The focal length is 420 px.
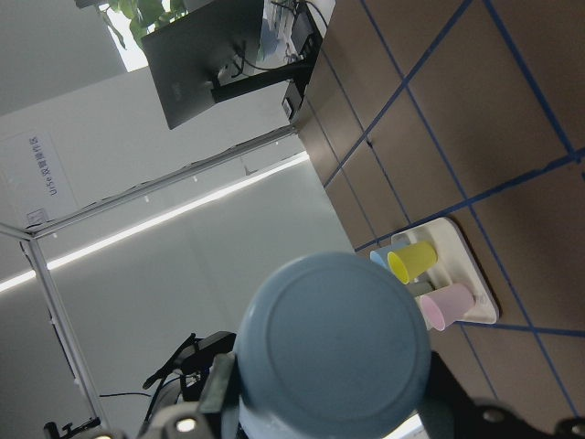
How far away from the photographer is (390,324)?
136 mm

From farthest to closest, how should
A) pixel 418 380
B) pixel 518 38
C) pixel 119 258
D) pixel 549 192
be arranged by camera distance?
1. pixel 119 258
2. pixel 549 192
3. pixel 518 38
4. pixel 418 380

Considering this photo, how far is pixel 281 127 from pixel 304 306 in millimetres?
1402

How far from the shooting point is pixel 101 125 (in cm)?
265.3

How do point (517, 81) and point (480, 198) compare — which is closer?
point (517, 81)

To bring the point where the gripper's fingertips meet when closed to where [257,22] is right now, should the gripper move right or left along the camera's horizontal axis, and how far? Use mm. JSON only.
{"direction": "left", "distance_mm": 121}

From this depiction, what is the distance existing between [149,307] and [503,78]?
233.5 cm

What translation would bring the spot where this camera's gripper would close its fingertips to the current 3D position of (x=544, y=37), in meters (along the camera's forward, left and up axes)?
(0.314, -0.267, 0.262)

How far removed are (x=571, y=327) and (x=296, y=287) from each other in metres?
0.65

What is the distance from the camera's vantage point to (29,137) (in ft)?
8.49

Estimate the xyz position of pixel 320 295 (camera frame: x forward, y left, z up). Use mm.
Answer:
(140, -8, -26)

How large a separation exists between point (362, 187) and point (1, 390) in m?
2.31

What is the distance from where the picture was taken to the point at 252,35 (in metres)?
1.18

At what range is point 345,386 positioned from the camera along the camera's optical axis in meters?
0.13

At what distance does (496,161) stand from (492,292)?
0.28 meters

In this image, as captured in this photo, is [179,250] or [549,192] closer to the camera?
[549,192]

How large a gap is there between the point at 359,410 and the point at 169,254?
8.346 feet

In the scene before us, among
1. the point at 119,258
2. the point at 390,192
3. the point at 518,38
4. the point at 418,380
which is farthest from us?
the point at 119,258

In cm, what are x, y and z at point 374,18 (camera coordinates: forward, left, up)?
(76.5, -13.9, 35.9)

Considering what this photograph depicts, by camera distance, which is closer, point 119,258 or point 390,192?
point 390,192

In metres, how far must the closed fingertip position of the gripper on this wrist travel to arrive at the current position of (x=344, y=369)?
0.03

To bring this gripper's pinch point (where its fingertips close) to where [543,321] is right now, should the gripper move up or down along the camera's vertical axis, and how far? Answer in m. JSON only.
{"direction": "down", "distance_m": 0.110}

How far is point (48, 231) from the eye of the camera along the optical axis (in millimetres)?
1322

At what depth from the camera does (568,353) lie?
0.66 metres

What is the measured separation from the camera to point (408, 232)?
3.245ft

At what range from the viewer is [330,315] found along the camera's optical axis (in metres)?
0.14

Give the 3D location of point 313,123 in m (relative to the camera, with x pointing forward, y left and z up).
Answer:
(1.285, -0.050, 0.283)
